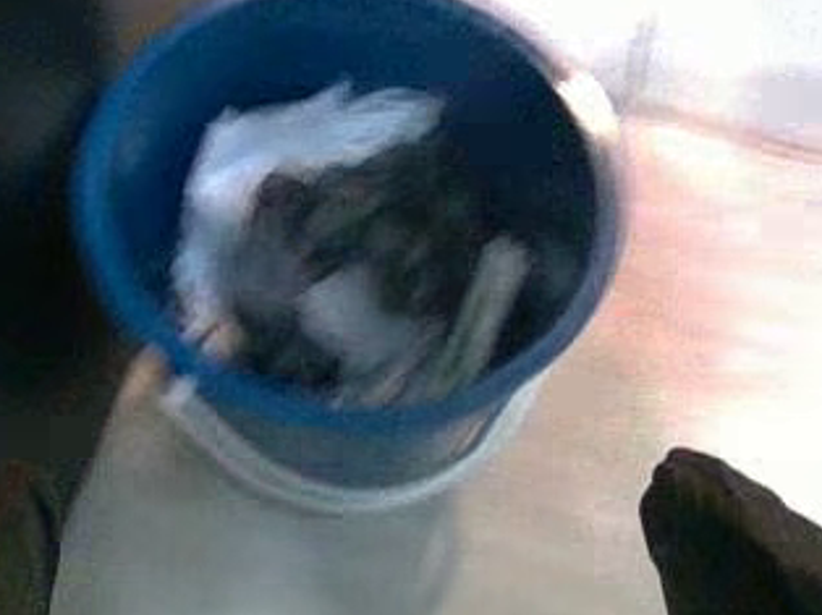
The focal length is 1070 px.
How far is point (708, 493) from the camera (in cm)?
9.5
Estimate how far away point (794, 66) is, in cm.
90.0
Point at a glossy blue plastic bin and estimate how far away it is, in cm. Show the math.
Pixel: (530, 124)
Opposite edges: (128, 69), (543, 370)
Span in the image = √((543 − 128)² + (370 − 69)²) = 513 px
True span ≈ 26.8 cm
Depth = focal length × true span / span in the image = 1070 × 26.8 / 513 = 55.9 cm
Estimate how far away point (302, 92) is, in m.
0.668
